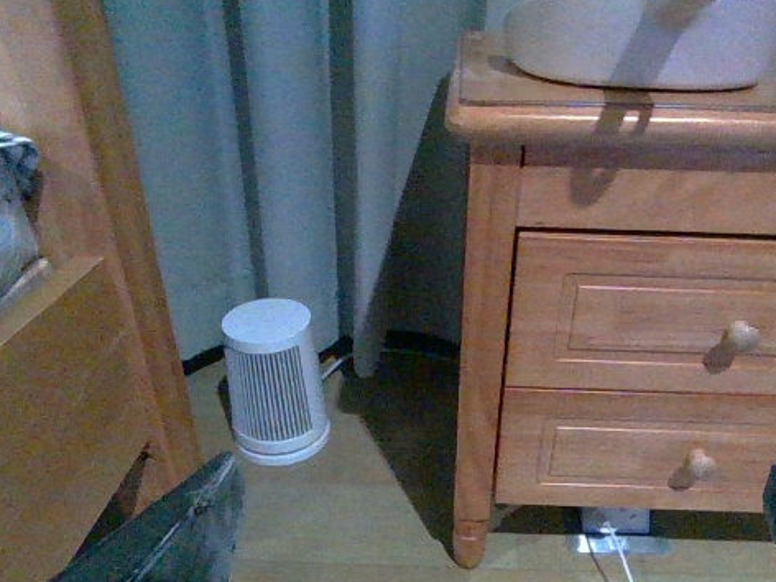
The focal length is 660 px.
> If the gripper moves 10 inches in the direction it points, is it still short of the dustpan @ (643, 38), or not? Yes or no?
Yes
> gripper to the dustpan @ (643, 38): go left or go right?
Right
